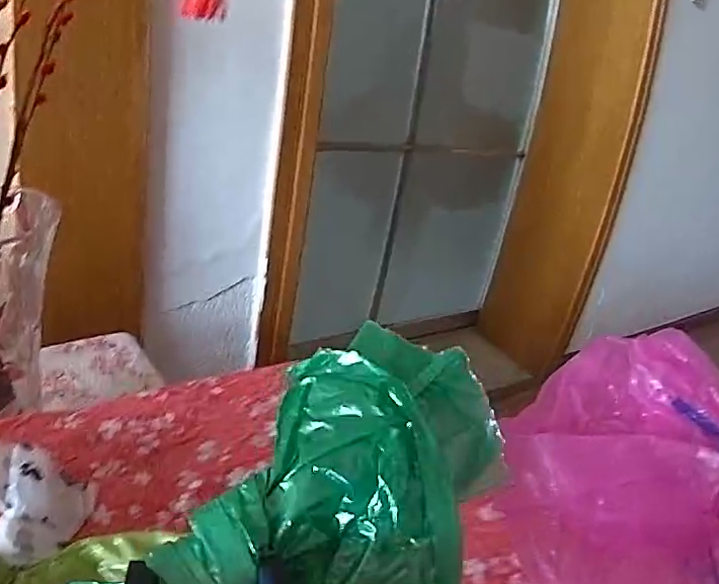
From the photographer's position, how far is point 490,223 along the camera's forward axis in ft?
5.814

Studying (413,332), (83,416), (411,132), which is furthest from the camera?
(413,332)

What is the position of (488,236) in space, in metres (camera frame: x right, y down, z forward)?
(0.378, -0.170, 1.792)

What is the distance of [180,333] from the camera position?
92.9cm

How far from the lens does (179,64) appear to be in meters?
0.738

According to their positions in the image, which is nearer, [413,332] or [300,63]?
[300,63]

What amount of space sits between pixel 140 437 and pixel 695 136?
6.374 feet

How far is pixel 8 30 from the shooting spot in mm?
574

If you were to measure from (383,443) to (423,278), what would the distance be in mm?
1600

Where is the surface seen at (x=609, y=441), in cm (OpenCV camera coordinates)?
(8.3, 4.3, 18.8)

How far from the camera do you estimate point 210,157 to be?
826mm

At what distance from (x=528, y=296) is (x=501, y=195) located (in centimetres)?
28.9

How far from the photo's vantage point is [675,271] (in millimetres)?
2059

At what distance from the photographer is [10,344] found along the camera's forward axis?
426mm

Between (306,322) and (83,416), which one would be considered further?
(306,322)

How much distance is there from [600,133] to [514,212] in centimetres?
36.8

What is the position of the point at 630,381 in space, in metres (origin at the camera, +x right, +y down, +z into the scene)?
(0.102, 0.027, 0.215)

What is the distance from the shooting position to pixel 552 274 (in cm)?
168.7

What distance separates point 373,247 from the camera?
154.4 centimetres

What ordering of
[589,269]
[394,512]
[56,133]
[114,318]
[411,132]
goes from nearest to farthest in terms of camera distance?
[394,512] < [56,133] < [114,318] < [411,132] < [589,269]

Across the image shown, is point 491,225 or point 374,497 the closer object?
point 374,497

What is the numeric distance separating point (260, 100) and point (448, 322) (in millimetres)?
1150

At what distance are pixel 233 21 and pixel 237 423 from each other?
62.7 centimetres
